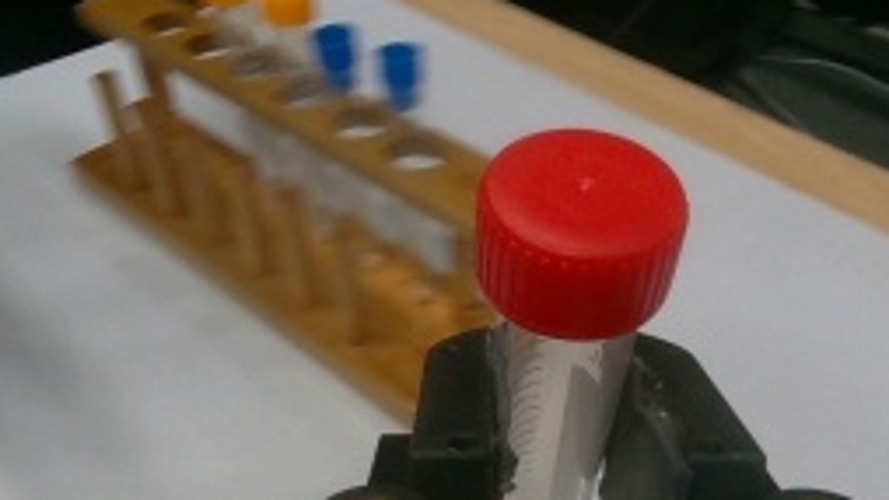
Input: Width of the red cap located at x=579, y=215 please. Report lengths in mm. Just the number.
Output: 17
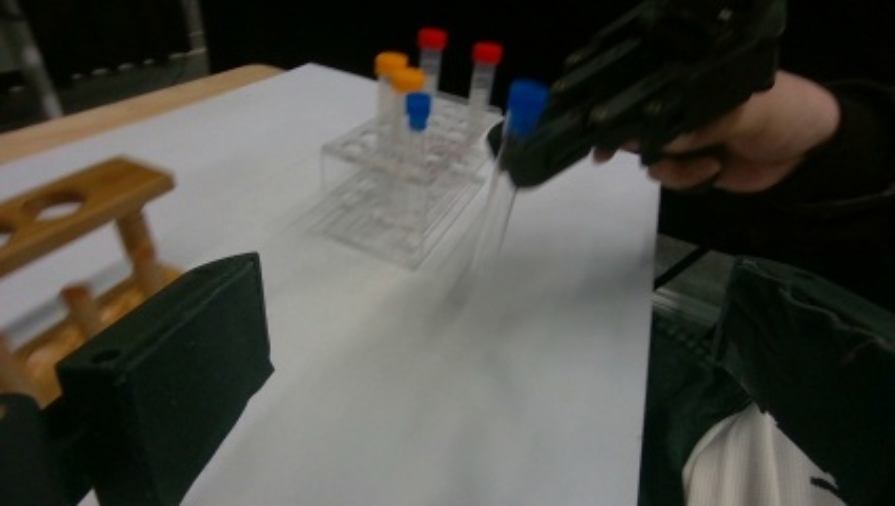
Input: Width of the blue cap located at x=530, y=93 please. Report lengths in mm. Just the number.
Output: 15
